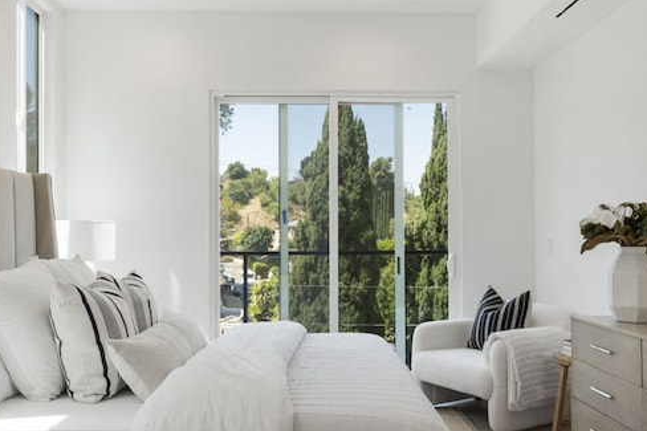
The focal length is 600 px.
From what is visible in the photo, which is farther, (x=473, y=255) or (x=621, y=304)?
(x=473, y=255)

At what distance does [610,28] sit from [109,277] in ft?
9.83

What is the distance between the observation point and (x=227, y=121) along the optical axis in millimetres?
4552

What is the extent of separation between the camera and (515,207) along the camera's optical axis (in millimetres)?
4511

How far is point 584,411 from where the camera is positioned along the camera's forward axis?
9.13 feet

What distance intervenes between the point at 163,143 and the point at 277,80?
0.96 m

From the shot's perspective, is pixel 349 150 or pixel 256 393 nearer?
pixel 256 393

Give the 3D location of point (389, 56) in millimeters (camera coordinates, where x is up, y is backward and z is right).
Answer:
(1182, -4488, 488)

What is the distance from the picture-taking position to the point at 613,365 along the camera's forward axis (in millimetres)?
2542

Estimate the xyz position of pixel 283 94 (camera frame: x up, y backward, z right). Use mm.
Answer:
(899, -4496, -301)

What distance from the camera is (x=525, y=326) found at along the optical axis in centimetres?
378

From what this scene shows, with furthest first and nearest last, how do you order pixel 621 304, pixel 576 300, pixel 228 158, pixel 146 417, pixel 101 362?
pixel 228 158 > pixel 576 300 > pixel 621 304 > pixel 101 362 > pixel 146 417

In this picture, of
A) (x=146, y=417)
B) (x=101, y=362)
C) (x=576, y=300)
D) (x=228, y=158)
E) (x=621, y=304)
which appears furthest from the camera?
(x=228, y=158)

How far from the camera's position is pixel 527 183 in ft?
14.8

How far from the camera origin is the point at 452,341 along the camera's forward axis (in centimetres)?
401

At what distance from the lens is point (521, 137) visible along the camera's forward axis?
4529mm

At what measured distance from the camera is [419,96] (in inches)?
179

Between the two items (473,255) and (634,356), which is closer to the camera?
(634,356)

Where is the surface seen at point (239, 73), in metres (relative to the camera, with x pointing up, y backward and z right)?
(1.05, -4.45, -0.62)

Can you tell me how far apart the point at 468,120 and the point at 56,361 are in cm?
338

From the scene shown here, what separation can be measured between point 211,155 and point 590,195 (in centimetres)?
260

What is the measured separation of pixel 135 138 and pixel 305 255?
59.5 inches

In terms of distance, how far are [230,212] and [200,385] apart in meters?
2.83
